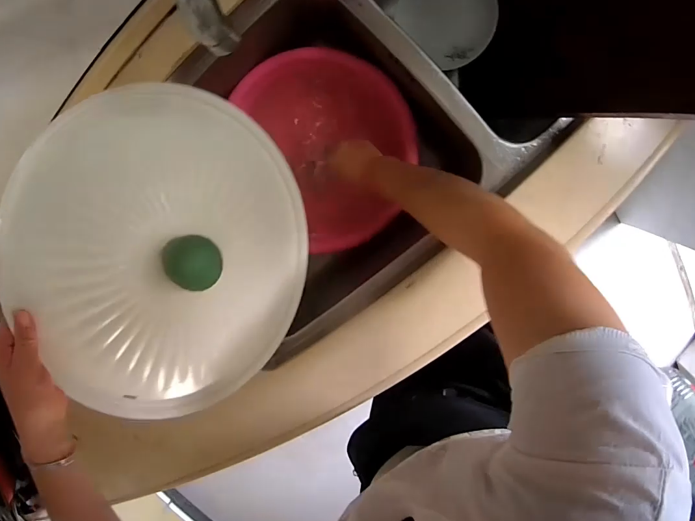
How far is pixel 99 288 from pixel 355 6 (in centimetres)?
39.9

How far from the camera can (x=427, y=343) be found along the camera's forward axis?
468 millimetres

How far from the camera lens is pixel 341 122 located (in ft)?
1.833

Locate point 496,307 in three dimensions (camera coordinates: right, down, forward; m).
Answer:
(0.109, 0.036, 0.278)

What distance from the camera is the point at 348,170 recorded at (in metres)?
0.518

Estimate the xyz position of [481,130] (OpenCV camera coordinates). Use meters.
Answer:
(0.156, -0.142, 0.420)

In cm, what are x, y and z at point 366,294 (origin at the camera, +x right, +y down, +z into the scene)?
(2.3, 4.0, 47.3)

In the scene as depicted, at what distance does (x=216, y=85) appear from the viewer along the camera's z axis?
47.3 centimetres

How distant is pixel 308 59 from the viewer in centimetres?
51.2

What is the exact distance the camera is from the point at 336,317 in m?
0.483

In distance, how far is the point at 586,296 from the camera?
0.762 feet

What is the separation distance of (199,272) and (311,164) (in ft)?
0.897

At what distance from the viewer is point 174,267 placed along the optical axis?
305 mm

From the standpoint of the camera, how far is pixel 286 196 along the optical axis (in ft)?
1.425
